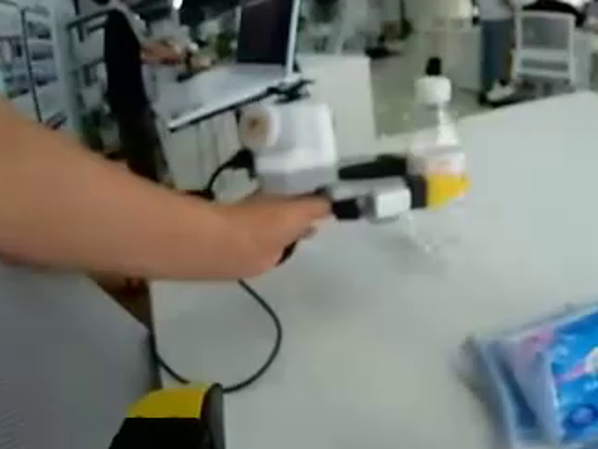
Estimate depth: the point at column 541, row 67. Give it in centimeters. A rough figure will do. Relative to the camera, the point at column 541, row 67 sits at a depth of 222 cm.
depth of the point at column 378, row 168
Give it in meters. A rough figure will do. The point at column 378, row 168 lies at roughly 0.38 m from the camera.
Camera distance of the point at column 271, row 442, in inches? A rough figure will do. The camera is separated from the point at column 271, row 442 by 10 in.
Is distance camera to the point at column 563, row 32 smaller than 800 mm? no
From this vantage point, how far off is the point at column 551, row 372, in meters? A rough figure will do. Seen from the camera, the point at column 551, row 372 lies at a depth of 0.18 m.
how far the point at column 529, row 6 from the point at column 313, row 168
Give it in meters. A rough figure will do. The vector from the point at column 529, row 6 to the point at column 313, row 168 has a length of 3.17 m.
